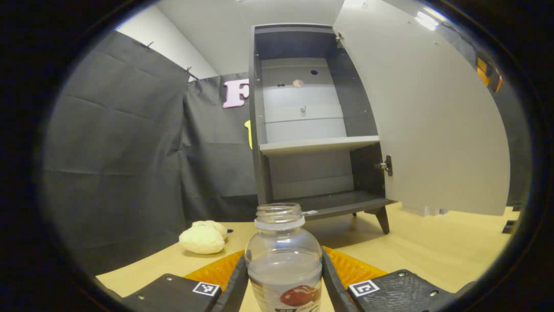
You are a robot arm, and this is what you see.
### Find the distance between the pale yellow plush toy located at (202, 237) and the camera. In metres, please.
0.176

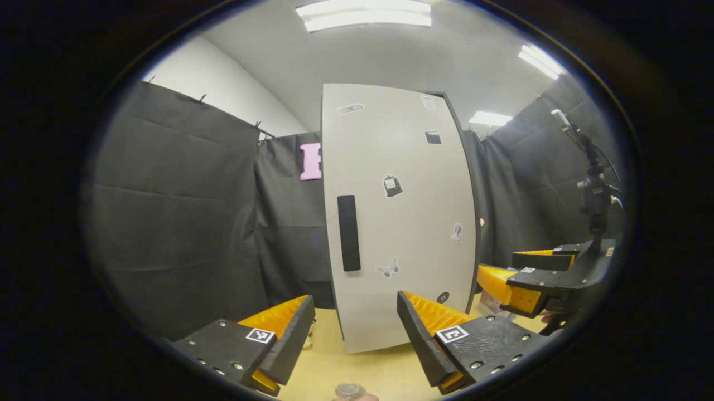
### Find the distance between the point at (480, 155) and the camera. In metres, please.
0.915

